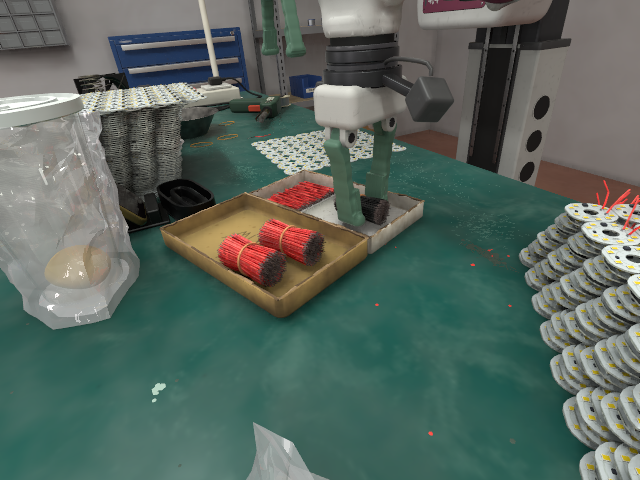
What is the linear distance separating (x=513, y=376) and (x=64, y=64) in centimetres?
274.3

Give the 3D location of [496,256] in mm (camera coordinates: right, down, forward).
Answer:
(157, 15, 322)

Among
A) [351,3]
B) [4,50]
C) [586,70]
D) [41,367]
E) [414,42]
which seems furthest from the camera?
[414,42]

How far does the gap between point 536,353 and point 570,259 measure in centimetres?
7.4

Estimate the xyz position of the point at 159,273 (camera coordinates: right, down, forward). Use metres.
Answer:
(-0.149, 0.031, 0.337)

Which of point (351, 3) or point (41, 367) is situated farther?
point (351, 3)

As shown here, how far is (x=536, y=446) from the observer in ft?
0.590

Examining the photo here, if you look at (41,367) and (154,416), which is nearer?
(154,416)

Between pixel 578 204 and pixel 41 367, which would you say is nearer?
pixel 41 367

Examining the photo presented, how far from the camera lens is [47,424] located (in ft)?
0.687

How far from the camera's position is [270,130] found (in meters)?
0.792

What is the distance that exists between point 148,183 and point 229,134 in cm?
34.3

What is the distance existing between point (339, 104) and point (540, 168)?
8.756ft

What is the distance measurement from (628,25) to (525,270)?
253.7 centimetres

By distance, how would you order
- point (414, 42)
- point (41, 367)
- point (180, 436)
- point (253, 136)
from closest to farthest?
point (180, 436), point (41, 367), point (253, 136), point (414, 42)

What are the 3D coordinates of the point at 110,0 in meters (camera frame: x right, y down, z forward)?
(-1.214, -1.388, 2.100)

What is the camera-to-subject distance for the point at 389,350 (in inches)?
9.41

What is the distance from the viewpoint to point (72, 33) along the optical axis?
2088 millimetres

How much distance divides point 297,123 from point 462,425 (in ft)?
2.456

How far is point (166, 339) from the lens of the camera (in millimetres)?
262

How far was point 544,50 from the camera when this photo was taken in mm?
794

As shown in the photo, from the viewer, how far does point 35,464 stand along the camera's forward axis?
0.190 m

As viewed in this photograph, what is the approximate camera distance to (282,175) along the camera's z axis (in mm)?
541
